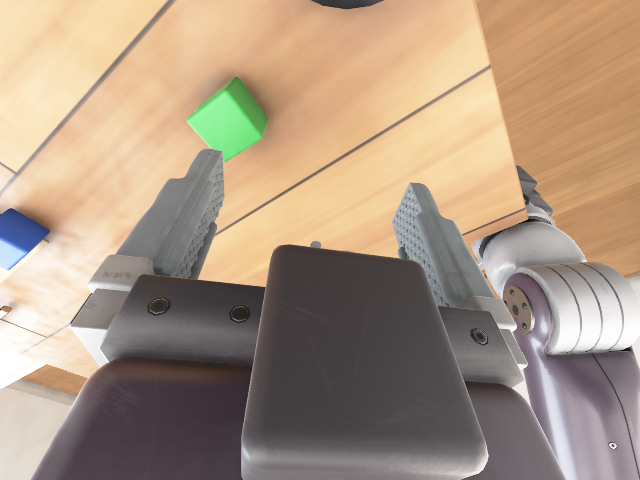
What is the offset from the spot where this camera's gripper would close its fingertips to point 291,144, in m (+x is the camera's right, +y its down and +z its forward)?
(-0.017, -0.037, 0.040)

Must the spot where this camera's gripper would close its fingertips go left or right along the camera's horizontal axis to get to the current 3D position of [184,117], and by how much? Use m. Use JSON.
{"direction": "left", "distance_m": 0.083}

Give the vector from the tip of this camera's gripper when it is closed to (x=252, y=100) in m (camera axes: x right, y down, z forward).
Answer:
(-0.037, -0.055, 0.016)

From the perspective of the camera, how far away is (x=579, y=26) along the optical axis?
80.6cm

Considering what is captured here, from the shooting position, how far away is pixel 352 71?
0.550 feet

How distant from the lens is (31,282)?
0.289m

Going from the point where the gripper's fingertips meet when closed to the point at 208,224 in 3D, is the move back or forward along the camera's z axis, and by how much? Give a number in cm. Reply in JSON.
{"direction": "back", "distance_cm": 2.4}

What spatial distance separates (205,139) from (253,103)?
36 millimetres

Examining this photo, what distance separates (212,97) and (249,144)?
3.0cm

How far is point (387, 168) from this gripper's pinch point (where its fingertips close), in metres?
0.077

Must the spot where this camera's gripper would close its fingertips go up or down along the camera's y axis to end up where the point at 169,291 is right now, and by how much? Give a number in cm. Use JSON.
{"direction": "down", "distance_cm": 3.9}

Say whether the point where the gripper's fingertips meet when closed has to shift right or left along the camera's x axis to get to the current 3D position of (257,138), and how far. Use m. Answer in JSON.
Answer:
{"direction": "left", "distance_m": 0.032}

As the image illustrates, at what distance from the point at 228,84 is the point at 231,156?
0.037 m

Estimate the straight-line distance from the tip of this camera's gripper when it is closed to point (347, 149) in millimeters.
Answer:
59

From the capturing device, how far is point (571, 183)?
1140mm

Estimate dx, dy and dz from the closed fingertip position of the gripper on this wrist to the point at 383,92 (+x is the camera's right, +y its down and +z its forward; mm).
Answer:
(41, -62, 19)

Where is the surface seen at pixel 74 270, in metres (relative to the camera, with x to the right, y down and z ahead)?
(-0.234, 0.029, 0.278)

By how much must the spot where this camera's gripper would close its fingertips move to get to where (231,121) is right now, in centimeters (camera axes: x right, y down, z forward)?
(-4.5, -3.7, 0.0)

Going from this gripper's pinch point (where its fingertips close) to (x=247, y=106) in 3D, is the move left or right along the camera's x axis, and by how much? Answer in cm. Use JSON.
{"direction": "left", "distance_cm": 3.8}

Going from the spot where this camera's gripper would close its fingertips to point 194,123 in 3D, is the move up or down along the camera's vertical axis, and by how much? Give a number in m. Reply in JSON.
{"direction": "up", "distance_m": 0.036}
